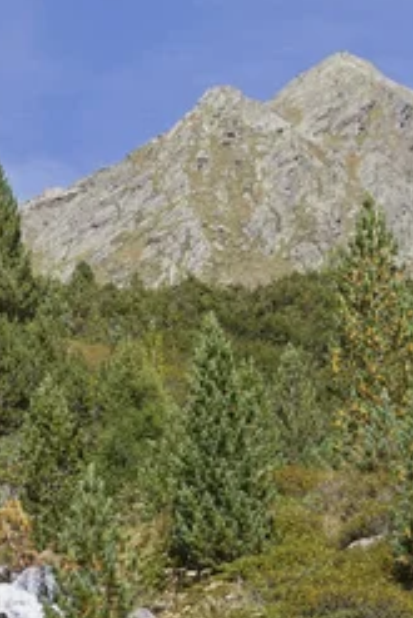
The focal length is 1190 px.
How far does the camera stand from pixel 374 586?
64.8 ft

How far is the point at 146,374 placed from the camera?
32643 mm

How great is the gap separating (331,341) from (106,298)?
34.8 meters

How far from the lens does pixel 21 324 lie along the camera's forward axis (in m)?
42.5

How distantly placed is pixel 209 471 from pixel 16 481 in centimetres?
748

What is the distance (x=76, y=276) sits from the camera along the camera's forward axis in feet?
214

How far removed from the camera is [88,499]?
16727 millimetres

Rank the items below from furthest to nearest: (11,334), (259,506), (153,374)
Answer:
(11,334) → (153,374) → (259,506)

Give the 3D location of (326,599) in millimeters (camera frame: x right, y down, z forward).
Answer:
(2011, 4816, 19578)

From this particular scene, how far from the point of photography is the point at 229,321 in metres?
62.0

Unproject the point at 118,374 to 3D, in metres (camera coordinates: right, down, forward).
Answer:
(-2.38, 1.77, 32.39)

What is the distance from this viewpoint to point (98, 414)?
3357cm

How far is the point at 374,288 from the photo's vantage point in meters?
31.1

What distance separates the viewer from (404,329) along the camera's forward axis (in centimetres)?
3055

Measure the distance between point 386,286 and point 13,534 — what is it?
473 inches

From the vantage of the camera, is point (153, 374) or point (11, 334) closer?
point (153, 374)

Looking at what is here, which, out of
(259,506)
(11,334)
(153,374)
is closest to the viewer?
(259,506)

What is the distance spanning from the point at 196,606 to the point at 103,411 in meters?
12.4

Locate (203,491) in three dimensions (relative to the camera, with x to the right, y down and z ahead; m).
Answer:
(-0.04, 3.52, 22.81)

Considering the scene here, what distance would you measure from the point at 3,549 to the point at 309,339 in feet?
115

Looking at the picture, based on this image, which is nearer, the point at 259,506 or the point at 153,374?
the point at 259,506

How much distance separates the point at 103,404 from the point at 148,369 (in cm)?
165
